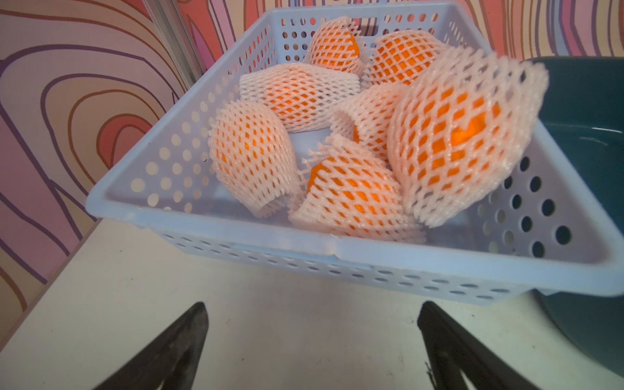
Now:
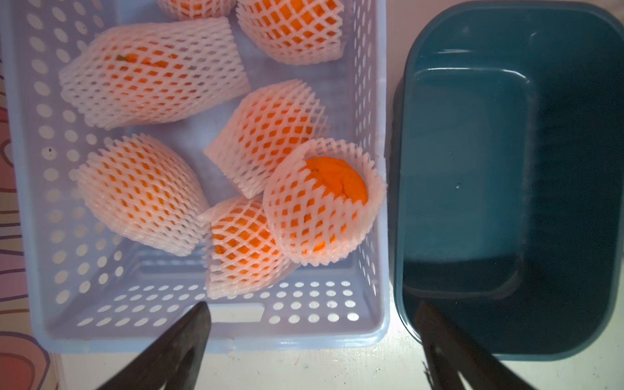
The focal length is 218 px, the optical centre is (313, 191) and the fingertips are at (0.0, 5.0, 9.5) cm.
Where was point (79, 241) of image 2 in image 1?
[181, 161]
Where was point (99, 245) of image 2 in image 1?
[186, 180]
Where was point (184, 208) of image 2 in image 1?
[281, 170]
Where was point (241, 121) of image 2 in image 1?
[372, 95]
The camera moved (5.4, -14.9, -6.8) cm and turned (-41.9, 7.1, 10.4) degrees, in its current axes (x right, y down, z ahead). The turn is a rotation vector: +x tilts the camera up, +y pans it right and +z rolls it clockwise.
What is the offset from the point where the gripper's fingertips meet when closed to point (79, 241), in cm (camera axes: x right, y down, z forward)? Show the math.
Same point in image 1: (181, 161)
Lens distortion: small
Corrected for the turn = (181, 161) rotated by (41.9, -7.1, -10.4) degrees = (36, -31)
Parallax in y = -31 - 241 = -272 px
Pixels from centre = -31 - 191 = -222 px
Depth = (focal length * move down - pixels from centre * move ahead) / parallax = (218 * (-14.9) - (-222) * (-6.8)) / (-272) = (-3248.2 - 1509.6) / (-272) = -4757.8 / (-272) = 17.5 cm
Right of the camera ≈ -18.8 cm
Down from the camera ≈ 3.8 cm
Offset = (right, down, depth) - fingertips = (-18.8, 3.8, 17.5) - (0.0, 5.0, 9.5) = (-18.8, -1.2, 8.0) cm
Would closing now pinch that exact spot? no
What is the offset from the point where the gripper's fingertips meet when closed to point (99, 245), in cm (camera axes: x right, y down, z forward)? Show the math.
Same point in image 1: (186, 180)
Lens distortion: small
Corrected for the turn = (186, 180) rotated by (41.9, -7.1, -10.4) degrees = (71, 8)
Parallax in y = 8 - 245 = -237 px
Pixels from centre = 8 - 191 = -183 px
Depth = (focal length * move down - pixels from centre * move ahead) / parallax = (218 * (-14.9) - (-183) * (-6.8)) / (-237) = (-3248.2 - 1244.4) / (-237) = -4492.6 / (-237) = 19.0 cm
Right of the camera ≈ -18.7 cm
Down from the camera ≈ 4.4 cm
Offset = (right, down, depth) - fingertips = (-18.7, 4.4, 19.0) - (0.0, 5.0, 9.5) = (-18.7, -0.6, 9.5) cm
Would closing now pinch that exact spot? no
